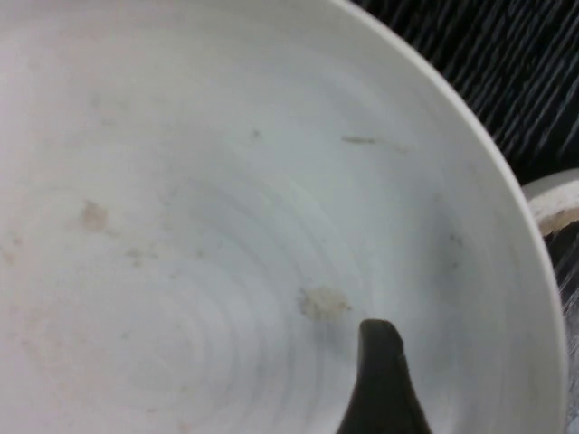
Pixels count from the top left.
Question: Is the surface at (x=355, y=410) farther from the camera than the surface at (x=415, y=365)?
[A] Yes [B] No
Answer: B

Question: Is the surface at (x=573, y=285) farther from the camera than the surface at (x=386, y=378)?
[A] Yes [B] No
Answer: A

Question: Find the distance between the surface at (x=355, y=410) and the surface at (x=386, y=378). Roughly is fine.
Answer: 1 centimeter

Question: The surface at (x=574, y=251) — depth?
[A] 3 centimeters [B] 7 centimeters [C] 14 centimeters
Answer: C

